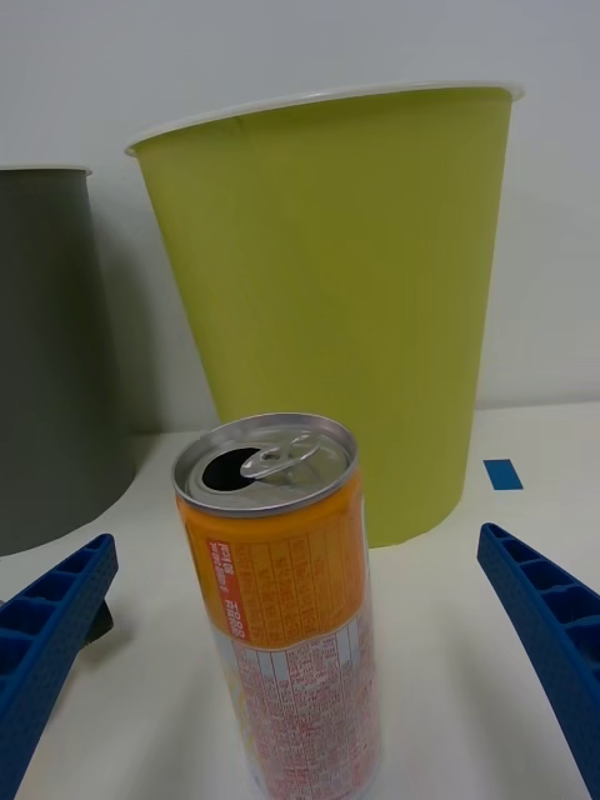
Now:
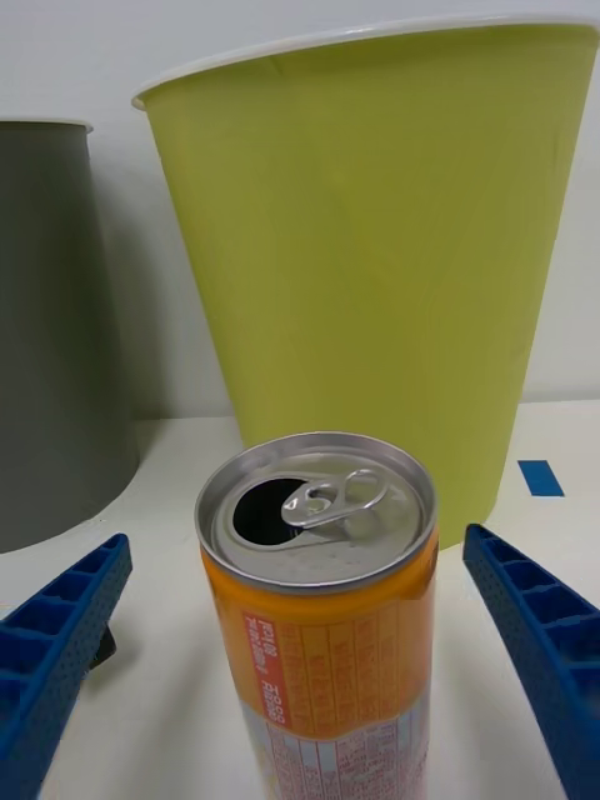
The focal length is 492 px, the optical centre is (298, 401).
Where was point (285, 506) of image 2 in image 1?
[243, 466]
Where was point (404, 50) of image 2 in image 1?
[341, 111]
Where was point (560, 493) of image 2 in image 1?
[520, 486]
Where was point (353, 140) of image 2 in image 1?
[305, 181]
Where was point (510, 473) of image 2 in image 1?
[475, 471]
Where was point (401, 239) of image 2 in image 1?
[351, 260]
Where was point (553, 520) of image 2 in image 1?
[511, 510]
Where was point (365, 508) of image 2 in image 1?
[302, 460]
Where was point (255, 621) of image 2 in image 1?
[216, 545]
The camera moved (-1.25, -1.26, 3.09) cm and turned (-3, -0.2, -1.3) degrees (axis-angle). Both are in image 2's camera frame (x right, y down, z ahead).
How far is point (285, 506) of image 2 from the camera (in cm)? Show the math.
In image 1: (243, 466)
Lens distortion: small
With the camera's turn undone = (243, 466) rotated by (3, 0.2, 1.3) degrees = (244, 439)
Disparity in y = 439 - 506 = -67 px
Pixels from centre = 439 - 401 = 38 px
Depth = (focal length · move down - pixels from centre · move ahead) / disparity = (492 · (-1.26) - 38 · 3.09) / (-67) = (-619.92 - 117.42) / (-67) = -737.34 / (-67) = 11.0 cm
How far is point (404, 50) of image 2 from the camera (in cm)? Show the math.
In image 1: (341, 111)
Lens distortion: small
With the camera's turn undone = (341, 111) rotated by (3, 0.2, 1.3) degrees = (351, 76)
Disparity in x = 351 - 404 = -53 px
Pixels from centre = 351 - 298 = 53 px
Depth = (focal length · move right - pixels from centre · move ahead) / disparity = (492 · (-1.25) - 53 · 3.09) / (-53) = (-615 - 163.77) / (-53) = -778.77 / (-53) = 14.7 cm
